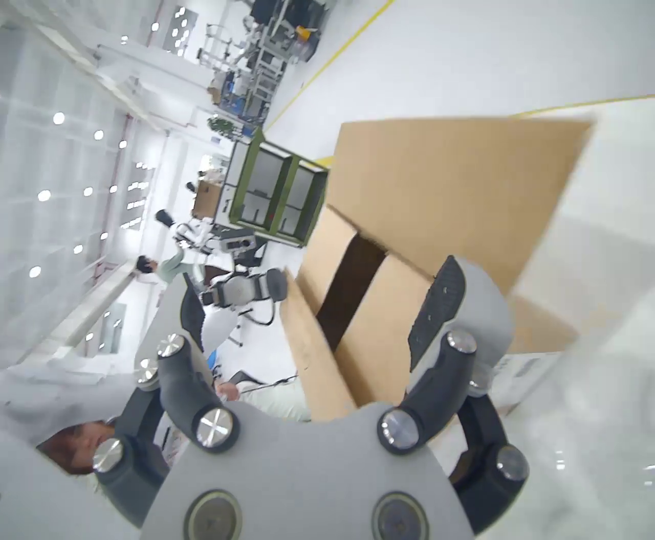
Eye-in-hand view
[request] How far is it from point (219, 217) over to point (213, 158)? (Unit: m) Answer in a sentence.
[reply] The Euclidean distance from point (219, 217) to point (213, 158) measures 4.94 m.
[request] I'd like the distance from the camera to point (522, 265). (Unit: m) Answer in a sentence.
[reply] Point (522, 265) has a depth from the camera of 0.13 m.
[request] Estimate how far point (307, 108) lies from point (86, 176) in the physical scene. (Unit: m) Answer in a sentence.
[reply] The segment joining point (86, 176) and point (307, 108) has a length of 4.99 m.
[request] Estimate the camera's range to point (86, 176). (Unit: m) Answer in a sentence.
[reply] Point (86, 176) is at a depth of 4.82 m.
